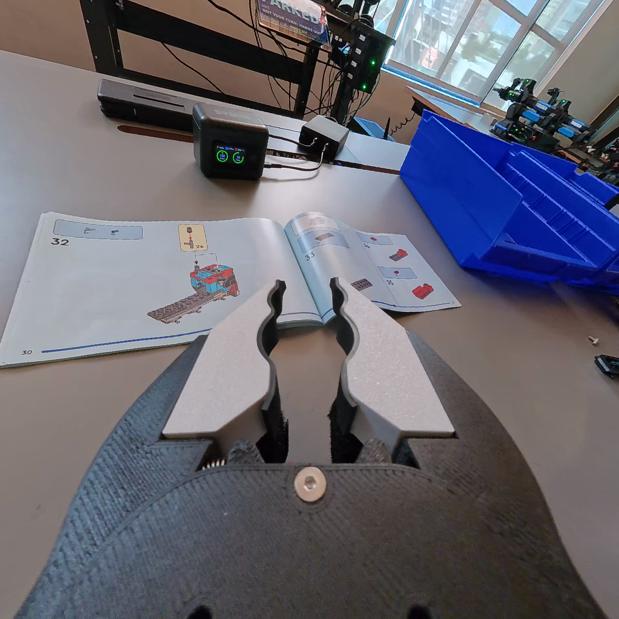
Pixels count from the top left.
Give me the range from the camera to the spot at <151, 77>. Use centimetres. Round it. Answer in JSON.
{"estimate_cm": 155}
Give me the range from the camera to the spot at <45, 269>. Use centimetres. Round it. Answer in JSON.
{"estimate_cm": 17}
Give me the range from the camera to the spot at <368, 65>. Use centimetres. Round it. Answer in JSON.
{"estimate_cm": 115}
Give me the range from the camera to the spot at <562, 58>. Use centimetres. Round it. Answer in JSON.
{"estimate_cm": 297}
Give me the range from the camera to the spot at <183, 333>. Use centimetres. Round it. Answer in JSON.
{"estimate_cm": 18}
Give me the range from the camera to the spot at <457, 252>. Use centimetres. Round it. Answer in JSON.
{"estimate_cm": 36}
